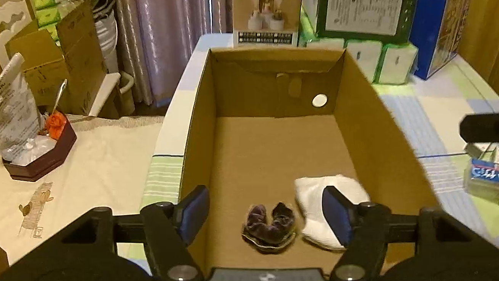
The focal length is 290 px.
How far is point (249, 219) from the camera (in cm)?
30.4
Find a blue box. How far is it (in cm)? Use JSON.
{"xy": [441, 26], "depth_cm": 52.7}
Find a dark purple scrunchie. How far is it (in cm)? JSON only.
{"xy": [271, 228], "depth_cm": 29.1}
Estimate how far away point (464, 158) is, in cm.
42.3
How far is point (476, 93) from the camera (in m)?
0.586
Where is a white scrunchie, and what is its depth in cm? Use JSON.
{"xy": [312, 203], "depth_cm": 31.6}
